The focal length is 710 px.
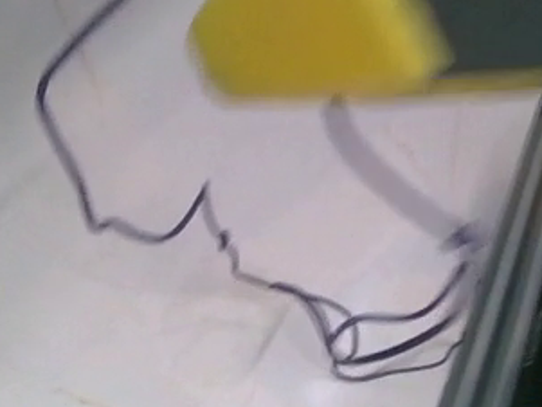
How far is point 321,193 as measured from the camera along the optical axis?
0.37 meters

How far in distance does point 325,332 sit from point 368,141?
0.424ft

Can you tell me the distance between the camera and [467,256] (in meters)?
0.41

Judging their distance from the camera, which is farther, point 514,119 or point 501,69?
point 514,119

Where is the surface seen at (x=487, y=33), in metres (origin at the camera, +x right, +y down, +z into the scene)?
(0.030, -0.024, 0.099)

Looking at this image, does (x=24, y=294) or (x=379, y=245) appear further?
(x=379, y=245)

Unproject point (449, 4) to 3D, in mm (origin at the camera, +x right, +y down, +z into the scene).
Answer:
(25, -27, 98)

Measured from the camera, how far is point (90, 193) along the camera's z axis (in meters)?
0.29

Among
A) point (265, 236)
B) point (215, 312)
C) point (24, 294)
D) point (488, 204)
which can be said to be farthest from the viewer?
point (488, 204)

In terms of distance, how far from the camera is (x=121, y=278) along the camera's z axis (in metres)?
0.28

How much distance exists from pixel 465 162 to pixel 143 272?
0.24 meters

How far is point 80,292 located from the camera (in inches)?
10.63

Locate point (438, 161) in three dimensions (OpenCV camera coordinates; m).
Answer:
(0.102, -0.026, 0.435)

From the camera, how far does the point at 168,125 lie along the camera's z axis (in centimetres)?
33.3

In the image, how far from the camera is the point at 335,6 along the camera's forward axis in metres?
0.10

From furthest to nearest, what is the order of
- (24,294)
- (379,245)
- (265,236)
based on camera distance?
(379,245), (265,236), (24,294)

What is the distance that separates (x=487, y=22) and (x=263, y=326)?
227mm

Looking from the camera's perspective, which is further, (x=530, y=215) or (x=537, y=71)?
(x=530, y=215)

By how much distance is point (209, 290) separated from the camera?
0.30m

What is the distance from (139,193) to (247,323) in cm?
7.3

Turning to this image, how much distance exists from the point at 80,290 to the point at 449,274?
20.9cm

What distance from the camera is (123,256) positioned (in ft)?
0.94
